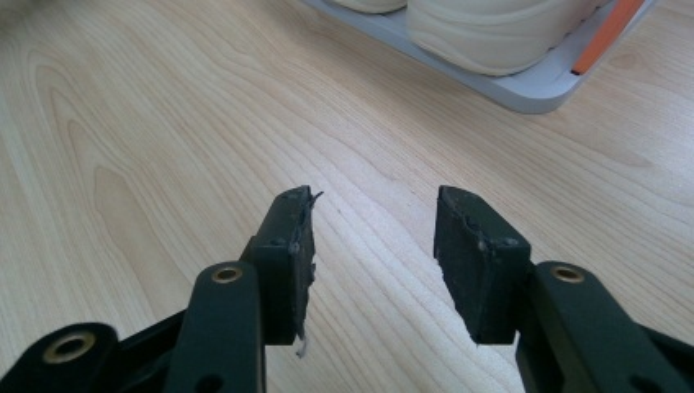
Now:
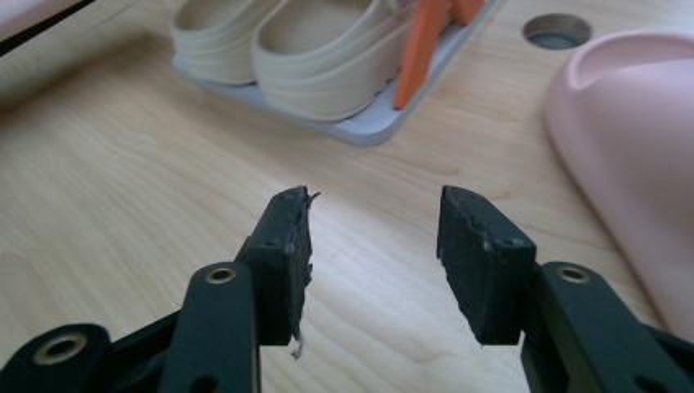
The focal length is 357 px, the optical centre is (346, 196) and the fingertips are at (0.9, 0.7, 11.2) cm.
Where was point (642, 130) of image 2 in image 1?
out of view
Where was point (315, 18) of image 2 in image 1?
out of view
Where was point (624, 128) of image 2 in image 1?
out of view
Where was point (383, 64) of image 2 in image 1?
[574, 13]
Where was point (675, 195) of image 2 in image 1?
out of view
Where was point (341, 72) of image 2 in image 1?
[528, 16]
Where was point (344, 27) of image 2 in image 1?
out of view
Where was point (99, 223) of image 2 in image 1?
[199, 150]
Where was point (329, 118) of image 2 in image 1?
[491, 71]
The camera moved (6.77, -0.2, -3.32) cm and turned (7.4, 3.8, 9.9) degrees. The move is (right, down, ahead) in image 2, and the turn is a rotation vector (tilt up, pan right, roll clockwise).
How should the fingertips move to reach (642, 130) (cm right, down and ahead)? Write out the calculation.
Match in image 1: out of view, so can't triangulate
Estimated depth: about 15.6 cm
Right of the camera: about 13.1 cm
Down from the camera: about -2.9 cm
From the fingertips = (right, down, depth) - fingertips = (13.1, -2.9, 15.6) - (0.9, 0.7, 11.2) = (12.2, -3.6, 4.4) cm
Would closing now pinch that exact spot? no
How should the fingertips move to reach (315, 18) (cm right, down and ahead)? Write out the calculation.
Match in image 1: out of view, so can't triangulate
Estimated depth: about 26.4 cm
Right of the camera = (x - centre x) * depth / focal length = (315 - 346) * 26.4 / 357 = -2.3 cm
Down from the camera = (y - centre y) * depth / focal length = (18 - 196) * 26.4 / 357 = -13.2 cm
From the fingertips = (right, down, depth) - fingertips = (-2.3, -13.2, 26.4) - (0.9, 0.7, 11.2) = (-3.2, -13.9, 15.2) cm
Would closing now pinch that exact spot? no
